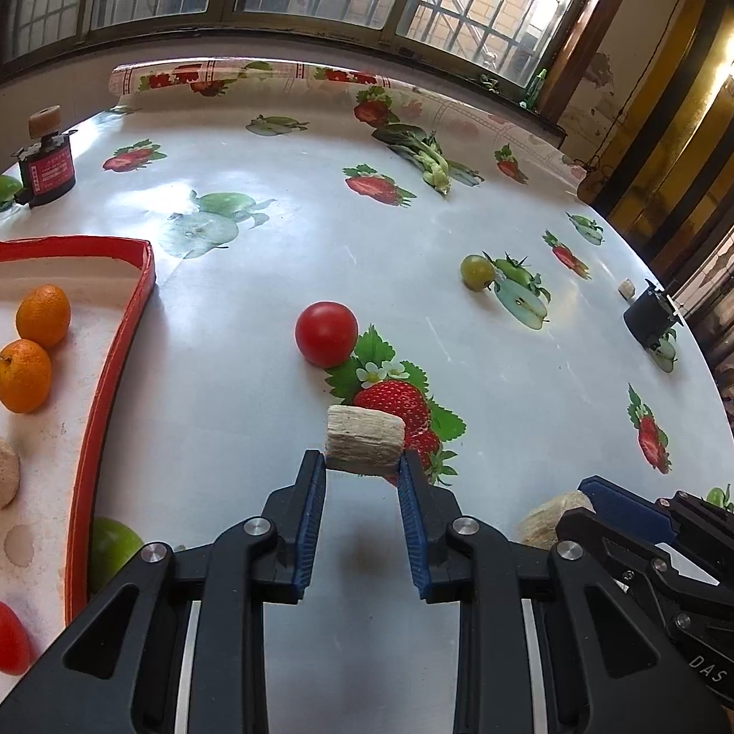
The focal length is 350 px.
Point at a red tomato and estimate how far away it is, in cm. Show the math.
Location: (325, 327)
Edge pixels: (326, 301), (326, 367)
Size in pixels = 367 - 301 = 66 px
Physical size ≈ 3.3 cm
Depth = focal length * physical size / size in pixels = 350 * 3.3 / 66 = 17.5 cm
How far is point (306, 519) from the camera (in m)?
0.085
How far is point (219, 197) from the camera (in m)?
0.246
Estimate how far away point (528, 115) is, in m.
0.944
